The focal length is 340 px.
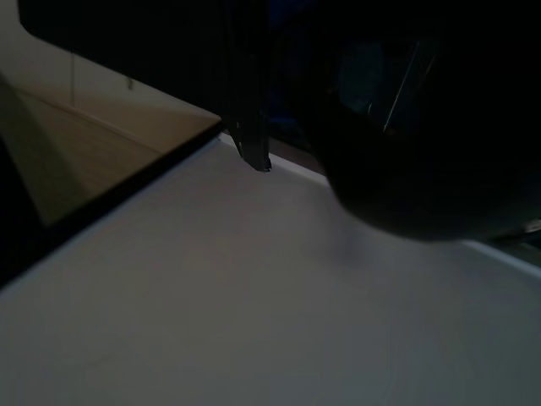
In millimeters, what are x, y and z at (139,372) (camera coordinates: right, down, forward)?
(-102, 127, 258)

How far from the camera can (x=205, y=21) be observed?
0.288 ft

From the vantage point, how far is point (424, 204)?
0.199 ft

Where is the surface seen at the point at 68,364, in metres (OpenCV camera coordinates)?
(-0.148, 0.115, 0.245)

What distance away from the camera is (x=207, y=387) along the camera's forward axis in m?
0.266

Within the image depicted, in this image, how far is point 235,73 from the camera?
0.259ft

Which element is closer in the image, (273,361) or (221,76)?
(221,76)

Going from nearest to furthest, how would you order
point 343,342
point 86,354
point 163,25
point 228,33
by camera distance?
point 228,33
point 163,25
point 86,354
point 343,342

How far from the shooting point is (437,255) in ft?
1.899

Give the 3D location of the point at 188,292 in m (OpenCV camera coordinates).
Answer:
(-0.083, 0.085, 0.341)

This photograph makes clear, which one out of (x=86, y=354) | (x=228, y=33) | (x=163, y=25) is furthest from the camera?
(x=86, y=354)

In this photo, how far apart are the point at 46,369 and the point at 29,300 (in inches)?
2.67

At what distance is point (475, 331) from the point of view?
1.427 feet

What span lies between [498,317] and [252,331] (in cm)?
37.8

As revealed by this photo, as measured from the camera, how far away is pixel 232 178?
577mm

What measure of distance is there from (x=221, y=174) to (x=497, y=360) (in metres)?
0.467

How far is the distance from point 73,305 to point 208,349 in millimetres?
121

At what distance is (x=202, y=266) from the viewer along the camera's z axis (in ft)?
1.245

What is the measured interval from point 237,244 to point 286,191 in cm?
20.0

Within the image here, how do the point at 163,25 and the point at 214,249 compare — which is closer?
the point at 163,25

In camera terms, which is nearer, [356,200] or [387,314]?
[356,200]

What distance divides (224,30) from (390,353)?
374mm

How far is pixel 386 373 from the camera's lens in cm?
33.5
